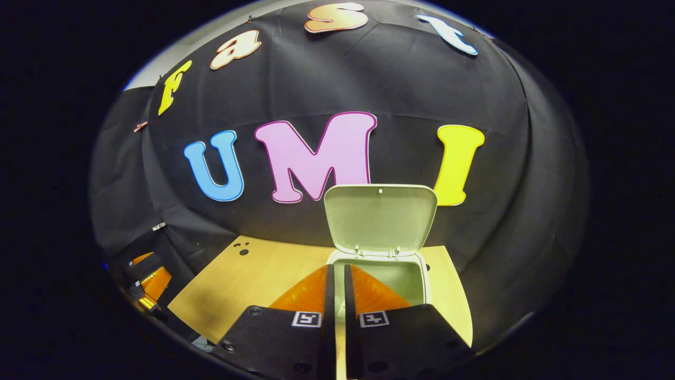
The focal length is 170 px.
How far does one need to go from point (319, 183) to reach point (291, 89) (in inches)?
13.00

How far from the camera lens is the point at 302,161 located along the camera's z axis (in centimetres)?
48.0

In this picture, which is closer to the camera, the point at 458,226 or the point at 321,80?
the point at 321,80

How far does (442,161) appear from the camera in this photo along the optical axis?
41.0 cm

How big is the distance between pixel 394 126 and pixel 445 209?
0.349m

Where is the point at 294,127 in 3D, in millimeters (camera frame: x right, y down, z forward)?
(-120, -212, 431)

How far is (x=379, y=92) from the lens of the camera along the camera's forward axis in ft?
1.147

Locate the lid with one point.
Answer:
(381,219)

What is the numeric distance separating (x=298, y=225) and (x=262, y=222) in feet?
0.563

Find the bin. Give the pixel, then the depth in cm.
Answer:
(382, 274), 38.9 cm

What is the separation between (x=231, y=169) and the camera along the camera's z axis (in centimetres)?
52.4

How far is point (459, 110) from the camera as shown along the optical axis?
32.3 cm

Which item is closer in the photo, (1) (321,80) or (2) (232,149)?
(1) (321,80)

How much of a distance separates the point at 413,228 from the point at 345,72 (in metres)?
0.447

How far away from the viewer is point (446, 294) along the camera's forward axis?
39.6 cm

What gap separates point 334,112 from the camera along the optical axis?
1.301 feet

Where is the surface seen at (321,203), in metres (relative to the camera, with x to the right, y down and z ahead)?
(-0.052, 0.031, 0.560)

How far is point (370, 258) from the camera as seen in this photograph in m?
0.346

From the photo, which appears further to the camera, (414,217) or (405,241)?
(405,241)
